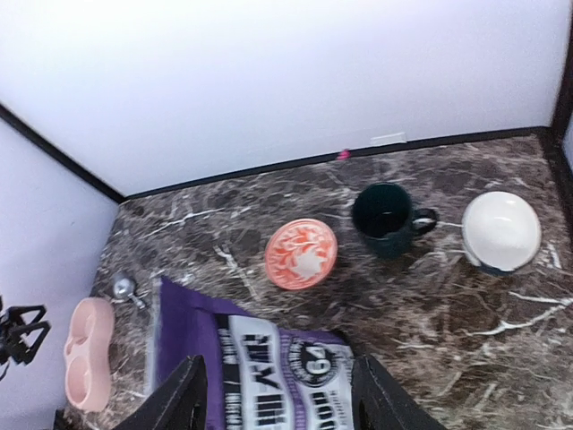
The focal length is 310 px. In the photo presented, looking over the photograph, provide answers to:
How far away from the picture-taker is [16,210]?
0.627 m

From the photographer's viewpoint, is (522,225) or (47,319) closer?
(522,225)

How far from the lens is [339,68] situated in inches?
17.35

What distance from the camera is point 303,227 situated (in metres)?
0.490

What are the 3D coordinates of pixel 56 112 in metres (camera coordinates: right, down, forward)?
(-0.556, -0.259, 0.603)

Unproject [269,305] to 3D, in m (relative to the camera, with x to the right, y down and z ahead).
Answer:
(-0.014, 0.151, 0.501)

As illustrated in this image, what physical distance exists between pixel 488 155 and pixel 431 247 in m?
0.201

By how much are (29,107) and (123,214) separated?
1.427ft

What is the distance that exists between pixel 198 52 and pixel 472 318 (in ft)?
1.894

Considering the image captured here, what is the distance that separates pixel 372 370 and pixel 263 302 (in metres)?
0.445

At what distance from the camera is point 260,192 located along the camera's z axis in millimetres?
637

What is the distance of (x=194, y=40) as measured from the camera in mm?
425

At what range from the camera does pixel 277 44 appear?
0.418 m

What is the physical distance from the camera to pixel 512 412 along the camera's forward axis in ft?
0.837

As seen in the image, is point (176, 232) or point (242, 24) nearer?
point (242, 24)

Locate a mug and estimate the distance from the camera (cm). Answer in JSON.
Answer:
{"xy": [387, 219], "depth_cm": 45.6}

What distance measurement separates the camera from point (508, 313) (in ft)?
1.053

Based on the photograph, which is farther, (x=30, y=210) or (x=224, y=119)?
(x=30, y=210)
